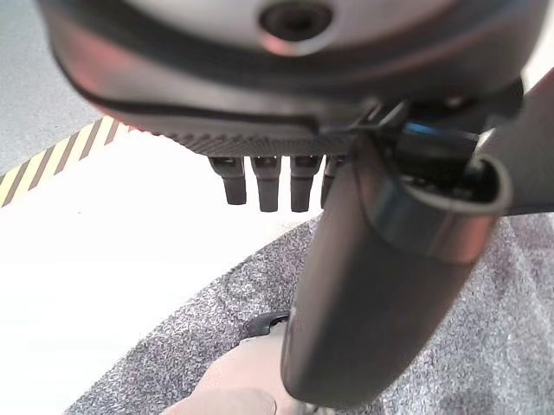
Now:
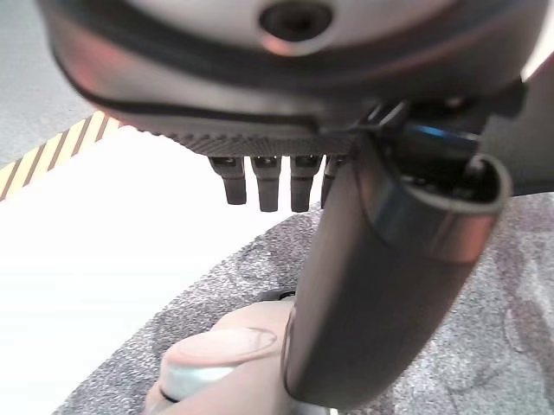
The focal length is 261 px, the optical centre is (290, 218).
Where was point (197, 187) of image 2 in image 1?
[185, 205]
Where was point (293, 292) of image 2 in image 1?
[286, 316]
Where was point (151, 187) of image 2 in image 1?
[136, 205]
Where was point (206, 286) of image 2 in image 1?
[193, 311]
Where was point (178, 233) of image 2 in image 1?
[164, 254]
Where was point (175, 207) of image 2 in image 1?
[161, 226]
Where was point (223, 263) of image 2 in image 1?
[212, 285]
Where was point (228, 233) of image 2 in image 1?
[216, 254]
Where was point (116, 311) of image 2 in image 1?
[96, 340]
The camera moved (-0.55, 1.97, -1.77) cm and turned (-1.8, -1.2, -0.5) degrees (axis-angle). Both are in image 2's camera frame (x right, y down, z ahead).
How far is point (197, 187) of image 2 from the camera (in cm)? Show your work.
Match in image 1: (185, 205)
Lens distortion: small
With the camera's turn undone = (185, 205) rotated by (1.8, 1.2, 0.5) degrees = (191, 196)
Parallax in y = 196 - 187 = 9 px, too small to triangulate
Estimated depth ~ 52.8 cm
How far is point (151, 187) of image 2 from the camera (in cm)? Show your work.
Match in image 1: (136, 205)
Lens distortion: small
With the camera's turn undone = (136, 205) rotated by (1.8, 1.2, 0.5) degrees = (143, 196)
Parallax in y = 196 - 187 = 9 px, too small to triangulate
Estimated depth ~ 53.0 cm
